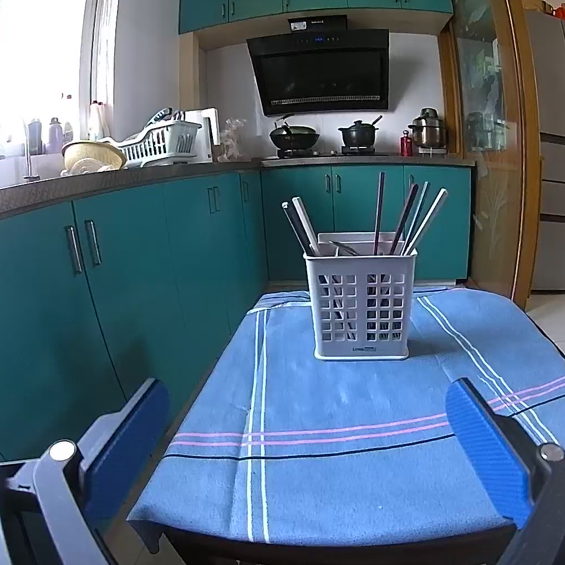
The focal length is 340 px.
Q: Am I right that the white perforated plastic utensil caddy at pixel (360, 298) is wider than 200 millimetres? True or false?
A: false
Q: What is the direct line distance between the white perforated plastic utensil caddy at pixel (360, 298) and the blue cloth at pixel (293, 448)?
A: 212 millimetres
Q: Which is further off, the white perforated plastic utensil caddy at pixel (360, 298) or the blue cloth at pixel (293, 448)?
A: the white perforated plastic utensil caddy
